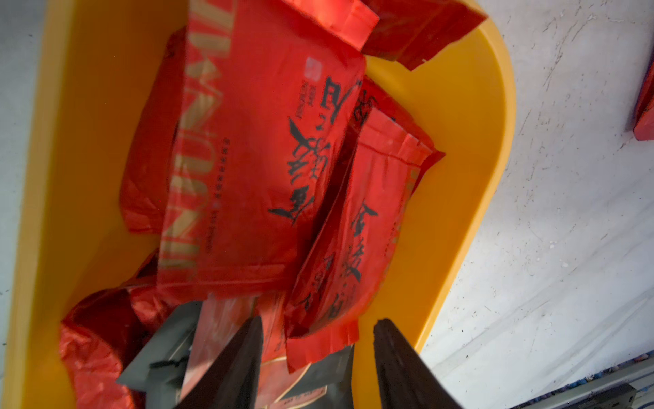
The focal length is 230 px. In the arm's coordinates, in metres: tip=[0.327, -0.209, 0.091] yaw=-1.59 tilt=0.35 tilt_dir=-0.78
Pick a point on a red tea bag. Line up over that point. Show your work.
Red tea bag: at (146, 176)
Spot straight below the gripper: (321, 331)
Gap right in the picture ≈ -0.064 m
Gap up in the picture ≈ 0.060 m
Picture right, in the arm's axes = (cos(yaw), sin(yaw)) = (cos(-1.59), sin(-1.59)) = (-0.019, -1.000)
Picture up, in the arm's axes = (-sin(yaw), cos(yaw)) = (1.000, -0.019)
Move = gap right · picture right + gap up · picture up = -0.064 · (-0.019, -1.000) + 0.060 · (1.000, -0.019) = (0.061, 0.063) m
Target = tip + move = (0.327, -0.209) + (0.061, 0.063) = (0.388, -0.146) m
Length of the move = √(0.061² + 0.063²) = 0.088 m
Lined up already (within 0.02 m)? 0.088 ≥ 0.02, so no
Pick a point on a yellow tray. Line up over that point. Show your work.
Yellow tray: at (80, 253)
Spot straight below the gripper: (321, 331)
Gap right in the picture ≈ -0.086 m
Gap up in the picture ≈ 0.035 m
Picture right, in the arm's axes = (cos(yaw), sin(yaw)) = (cos(-1.59), sin(-1.59)) = (-0.019, -1.000)
Picture up, in the arm's axes = (-sin(yaw), cos(yaw)) = (1.000, -0.019)
Move = gap right · picture right + gap up · picture up = -0.086 · (-0.019, -1.000) + 0.035 · (1.000, -0.019) = (0.037, 0.085) m
Target = tip + move = (0.327, -0.209) + (0.037, 0.085) = (0.364, -0.124) m
Length of the move = √(0.037² + 0.085²) = 0.093 m
Lined up already (within 0.02 m)? 0.093 ≥ 0.02, so no
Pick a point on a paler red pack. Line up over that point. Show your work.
Paler red pack: at (273, 77)
Spot straight below the gripper: (321, 331)
Gap right in the picture ≈ -0.015 m
Gap up in the picture ≈ 0.089 m
Picture right, in the arm's axes = (cos(yaw), sin(yaw)) = (cos(-1.59), sin(-1.59)) = (-0.019, -1.000)
Picture up, in the arm's axes = (-sin(yaw), cos(yaw)) = (1.000, -0.019)
Move = gap right · picture right + gap up · picture up = -0.015 · (-0.019, -1.000) + 0.089 · (1.000, -0.019) = (0.089, 0.013) m
Target = tip + move = (0.327, -0.209) + (0.089, 0.013) = (0.416, -0.196) m
Length of the move = √(0.089² + 0.013²) = 0.090 m
Lined up already (within 0.02 m)? 0.090 ≥ 0.02, so no
